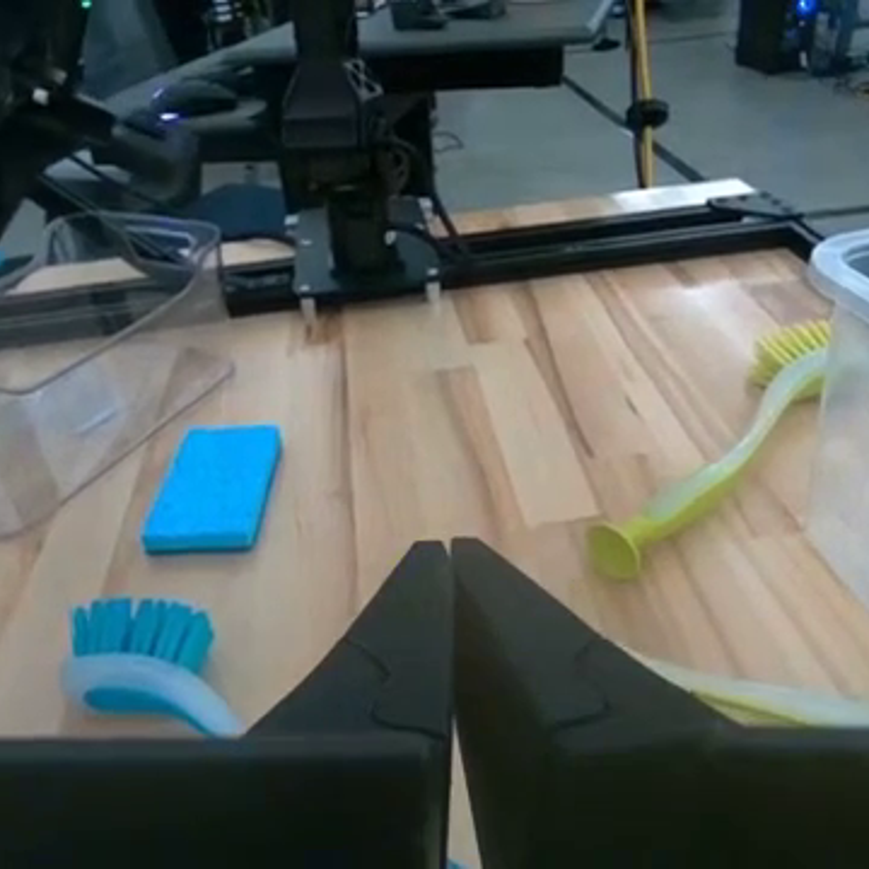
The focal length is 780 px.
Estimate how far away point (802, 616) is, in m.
0.354
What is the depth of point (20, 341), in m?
0.684
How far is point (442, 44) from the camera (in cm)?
89.6
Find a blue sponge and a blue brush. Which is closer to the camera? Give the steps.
Blue sponge: pixel (206, 510), depth ≈ 44.4 cm
Blue brush: pixel (136, 643), depth ≈ 34.9 cm
Depths: 34.9 < 44.4
Closer: blue brush
